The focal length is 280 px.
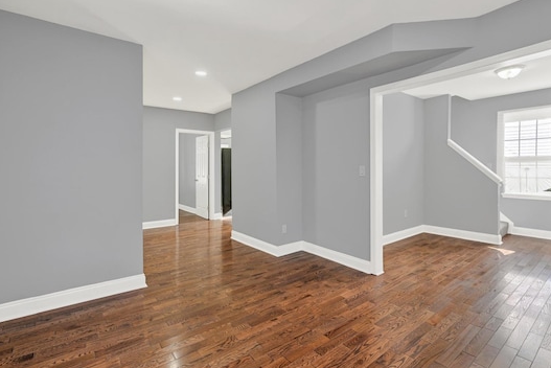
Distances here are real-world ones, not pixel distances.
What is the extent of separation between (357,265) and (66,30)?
3.99 meters

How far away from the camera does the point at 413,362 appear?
1.89m

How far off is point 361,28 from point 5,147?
3.33 metres

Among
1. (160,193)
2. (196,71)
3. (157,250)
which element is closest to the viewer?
(196,71)

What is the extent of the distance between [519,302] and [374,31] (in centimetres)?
290

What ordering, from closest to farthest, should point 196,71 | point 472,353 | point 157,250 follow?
point 472,353, point 196,71, point 157,250

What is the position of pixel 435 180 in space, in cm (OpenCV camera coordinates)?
(306, -8, 527)

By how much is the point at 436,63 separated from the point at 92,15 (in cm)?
319

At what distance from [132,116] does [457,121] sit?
6657 mm

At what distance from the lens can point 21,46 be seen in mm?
2544

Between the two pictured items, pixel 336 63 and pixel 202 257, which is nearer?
pixel 336 63

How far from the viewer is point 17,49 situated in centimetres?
253

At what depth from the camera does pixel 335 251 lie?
392 cm

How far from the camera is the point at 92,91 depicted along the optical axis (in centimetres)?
284

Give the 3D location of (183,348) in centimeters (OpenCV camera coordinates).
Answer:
(-65, 116, 211)

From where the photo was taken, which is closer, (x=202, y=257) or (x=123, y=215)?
(x=123, y=215)

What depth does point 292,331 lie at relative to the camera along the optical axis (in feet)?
7.44

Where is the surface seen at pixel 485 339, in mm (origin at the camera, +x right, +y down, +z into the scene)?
(1562, 1147, 2096)

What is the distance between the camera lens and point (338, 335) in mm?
2207

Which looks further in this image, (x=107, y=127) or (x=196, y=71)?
(x=196, y=71)

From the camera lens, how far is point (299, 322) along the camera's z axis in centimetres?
240

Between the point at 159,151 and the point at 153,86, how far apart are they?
6.63 feet

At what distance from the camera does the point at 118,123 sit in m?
2.98
